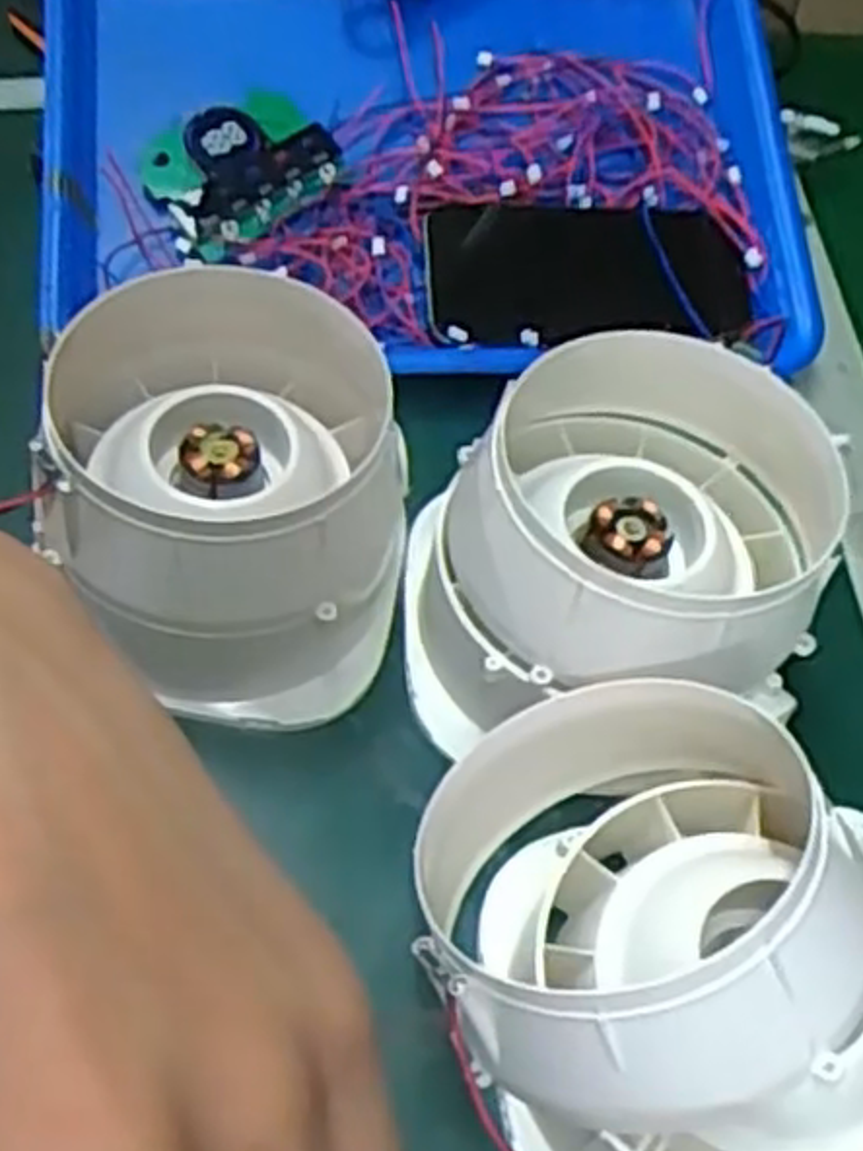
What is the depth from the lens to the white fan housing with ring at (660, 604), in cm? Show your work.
Edge pixels: (407, 542), (843, 542)
Actual span across the line of sight ~ 15.3 cm
Span in the image = 843 - 407 = 436 px
Focal length ~ 1250 px
Depth = focal length * actual span / span in the image = 1250 * 15.3 / 436 = 43.9 cm
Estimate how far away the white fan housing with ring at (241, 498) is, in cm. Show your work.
Edge pixels: (218, 267), (218, 724)
Actual span across the line of sight ~ 16.5 cm
Span in the image = 724 - 267 = 457 px
Depth = focal length * actual span / span in the image = 1250 * 16.5 / 457 = 45.1 cm
